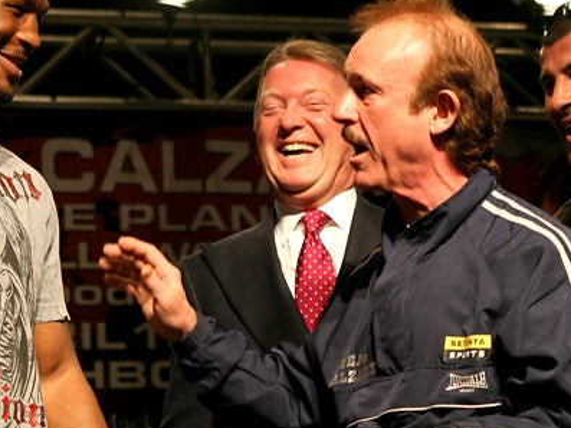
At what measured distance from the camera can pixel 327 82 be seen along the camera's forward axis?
3.47m

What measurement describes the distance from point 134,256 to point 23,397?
346 mm

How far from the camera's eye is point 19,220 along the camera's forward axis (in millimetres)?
2615

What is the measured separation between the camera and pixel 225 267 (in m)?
3.23

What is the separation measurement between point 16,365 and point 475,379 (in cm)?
82

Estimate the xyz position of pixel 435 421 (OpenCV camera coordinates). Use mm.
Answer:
(248, 345, 2292)

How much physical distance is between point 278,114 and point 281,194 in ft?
0.70

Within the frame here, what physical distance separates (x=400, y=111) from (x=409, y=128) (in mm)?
37

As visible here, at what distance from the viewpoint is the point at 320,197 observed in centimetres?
337

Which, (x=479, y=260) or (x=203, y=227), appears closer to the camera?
(x=479, y=260)

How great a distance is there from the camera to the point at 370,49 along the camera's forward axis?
266 centimetres

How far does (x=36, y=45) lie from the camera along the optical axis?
2.68m

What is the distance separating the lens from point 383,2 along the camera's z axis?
2812mm

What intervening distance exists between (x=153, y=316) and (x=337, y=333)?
355mm

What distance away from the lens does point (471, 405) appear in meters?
2.29

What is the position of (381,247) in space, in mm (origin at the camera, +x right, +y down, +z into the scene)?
(187, 66, 2676)

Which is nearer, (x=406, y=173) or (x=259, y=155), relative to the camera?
(x=406, y=173)

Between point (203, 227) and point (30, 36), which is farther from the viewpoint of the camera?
point (203, 227)

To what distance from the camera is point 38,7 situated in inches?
106

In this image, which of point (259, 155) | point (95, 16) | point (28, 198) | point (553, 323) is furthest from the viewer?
point (95, 16)

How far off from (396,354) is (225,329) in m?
0.60

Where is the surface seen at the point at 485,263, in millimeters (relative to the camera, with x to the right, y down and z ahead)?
(347, 86, 2406)

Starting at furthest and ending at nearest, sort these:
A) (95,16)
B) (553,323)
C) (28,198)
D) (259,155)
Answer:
1. (95,16)
2. (259,155)
3. (28,198)
4. (553,323)
